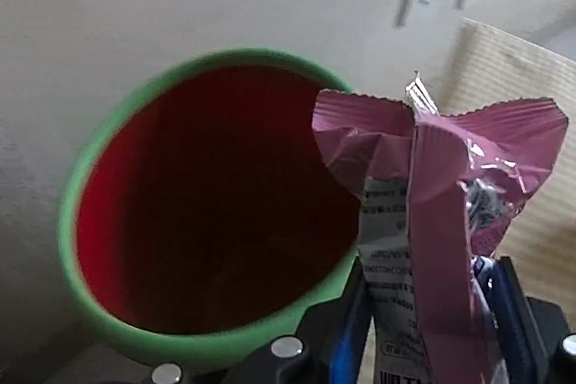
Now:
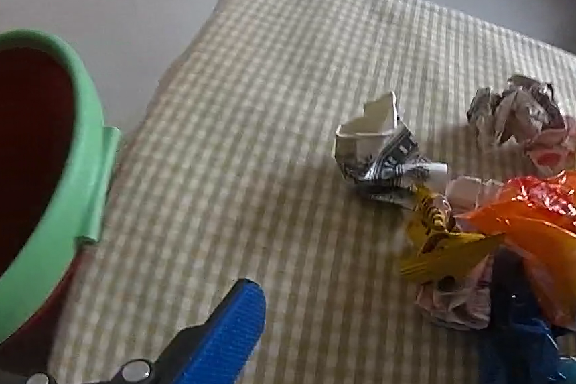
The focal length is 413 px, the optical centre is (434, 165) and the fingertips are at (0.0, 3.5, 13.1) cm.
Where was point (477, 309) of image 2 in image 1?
out of view
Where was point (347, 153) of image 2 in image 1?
out of view
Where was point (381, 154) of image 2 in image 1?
out of view
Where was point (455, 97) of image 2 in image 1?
out of view
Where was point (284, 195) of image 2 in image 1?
[544, 247]
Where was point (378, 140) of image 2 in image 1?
out of view
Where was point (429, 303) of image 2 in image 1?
out of view
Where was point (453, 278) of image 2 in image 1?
out of view
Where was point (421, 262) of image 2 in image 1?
out of view
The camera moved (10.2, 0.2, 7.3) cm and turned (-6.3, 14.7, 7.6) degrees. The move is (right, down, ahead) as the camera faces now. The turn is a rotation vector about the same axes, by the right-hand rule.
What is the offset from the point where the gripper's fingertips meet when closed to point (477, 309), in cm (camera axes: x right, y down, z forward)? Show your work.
Same point in image 1: out of view, so can't triangulate
Depth by eye ≈ 21.6 cm
Right of the camera ≈ 2.4 cm
Down from the camera ≈ 7.9 cm
From the fingertips = (right, down, depth) - fingertips = (2.4, 7.9, 21.6) - (0.0, 3.5, 13.1) = (2.4, 4.4, 8.5) cm
Would the fingertips close on that exact spot? no
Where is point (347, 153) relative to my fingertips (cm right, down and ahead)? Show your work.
Same point in image 1: out of view, so can't triangulate
Depth by eye ≈ 24.6 cm
Right of the camera = (x - centre x) · depth / focal length = (347 - 434) · 24.6 / 413 = -5.2 cm
Down from the camera = (y - centre y) · depth / focal length = (153 - 165) · 24.6 / 413 = -0.7 cm
From the fingertips = (right, down, depth) - fingertips = (-5.2, -0.7, 24.6) - (0.0, 3.5, 13.1) = (-5.2, -4.2, 11.5) cm
Would the fingertips close on that exact spot? no
